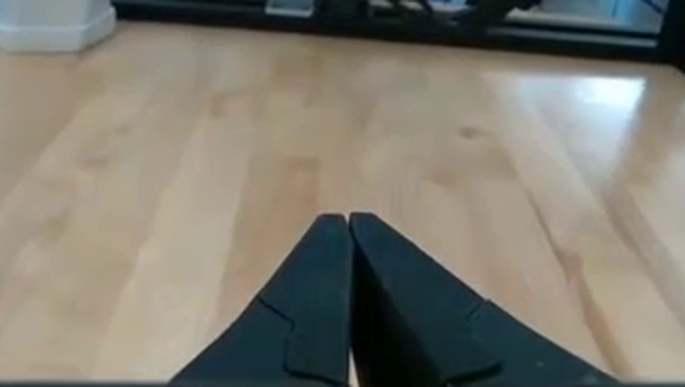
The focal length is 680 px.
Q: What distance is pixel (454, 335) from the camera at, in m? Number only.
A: 0.069
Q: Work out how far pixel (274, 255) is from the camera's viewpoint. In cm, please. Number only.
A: 38.4
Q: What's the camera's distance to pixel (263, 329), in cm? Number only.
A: 6.9
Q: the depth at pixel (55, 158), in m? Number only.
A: 0.451
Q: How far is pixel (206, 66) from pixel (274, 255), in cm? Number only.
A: 30.1
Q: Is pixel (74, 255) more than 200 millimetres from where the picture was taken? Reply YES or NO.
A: YES
